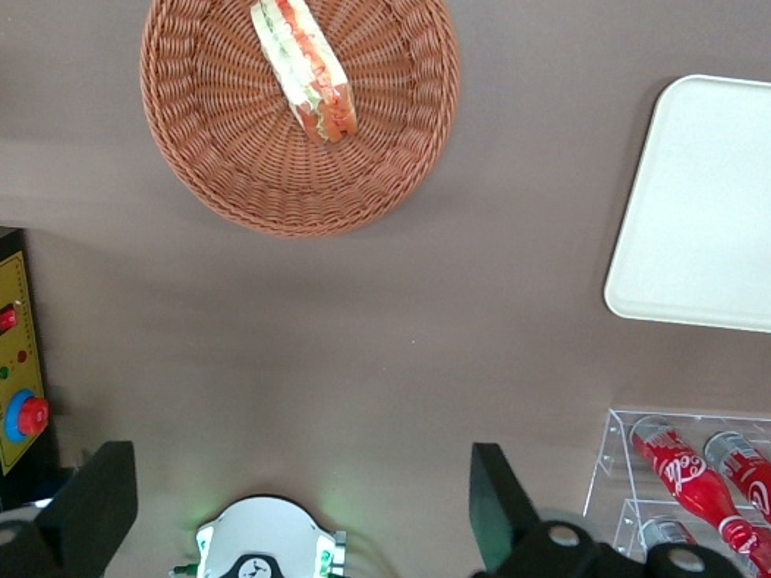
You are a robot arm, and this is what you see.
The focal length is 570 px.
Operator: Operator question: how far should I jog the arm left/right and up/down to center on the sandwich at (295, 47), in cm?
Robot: 3 centimeters to the left / 18 centimeters up
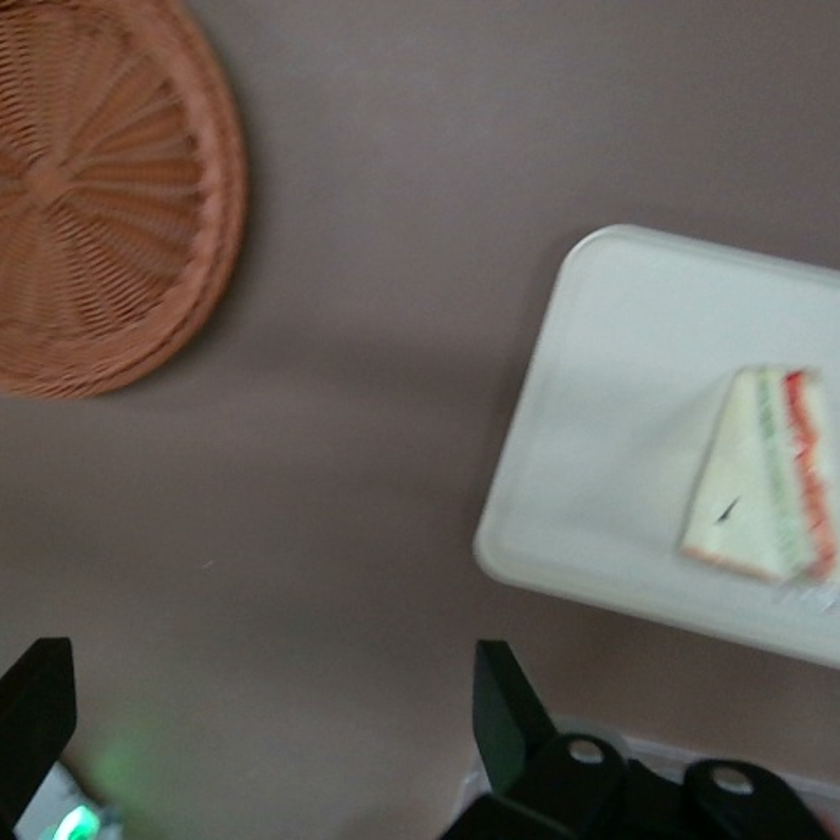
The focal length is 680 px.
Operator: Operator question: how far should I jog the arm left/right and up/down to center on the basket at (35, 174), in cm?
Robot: 19 centimeters to the left / 18 centimeters up
